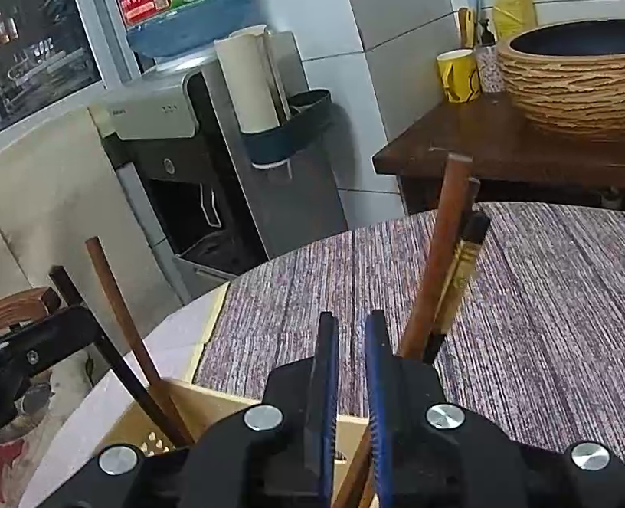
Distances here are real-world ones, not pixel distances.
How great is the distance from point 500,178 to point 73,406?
759mm

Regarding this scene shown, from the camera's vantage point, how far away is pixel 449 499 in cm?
6.6

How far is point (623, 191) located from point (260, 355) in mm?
542

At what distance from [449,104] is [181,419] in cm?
90.3

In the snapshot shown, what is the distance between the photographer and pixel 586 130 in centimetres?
60.3

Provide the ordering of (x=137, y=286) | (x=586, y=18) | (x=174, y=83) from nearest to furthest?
(x=174, y=83)
(x=586, y=18)
(x=137, y=286)

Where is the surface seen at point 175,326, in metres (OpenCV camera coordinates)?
(-0.166, 0.089, 0.549)

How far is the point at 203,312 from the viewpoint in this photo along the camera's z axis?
55.7cm

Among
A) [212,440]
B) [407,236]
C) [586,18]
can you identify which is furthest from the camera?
[586,18]

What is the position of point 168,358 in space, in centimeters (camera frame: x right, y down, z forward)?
(-16.1, 11.7, 49.9)

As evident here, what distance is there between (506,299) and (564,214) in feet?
0.537

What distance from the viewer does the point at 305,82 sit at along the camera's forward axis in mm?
916

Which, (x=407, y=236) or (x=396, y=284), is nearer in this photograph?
(x=396, y=284)

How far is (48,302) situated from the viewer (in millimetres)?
712

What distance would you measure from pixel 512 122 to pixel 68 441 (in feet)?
2.747

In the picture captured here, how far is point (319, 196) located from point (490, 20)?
550 millimetres

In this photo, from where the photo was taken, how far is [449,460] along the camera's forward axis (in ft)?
0.236

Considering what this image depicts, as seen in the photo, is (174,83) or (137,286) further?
(137,286)

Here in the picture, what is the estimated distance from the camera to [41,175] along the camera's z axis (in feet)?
2.817

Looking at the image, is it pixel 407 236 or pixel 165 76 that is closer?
pixel 407 236

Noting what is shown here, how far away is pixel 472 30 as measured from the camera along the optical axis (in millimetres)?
939

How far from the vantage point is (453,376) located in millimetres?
372

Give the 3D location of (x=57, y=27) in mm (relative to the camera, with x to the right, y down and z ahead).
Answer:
(-600, -499, 878)
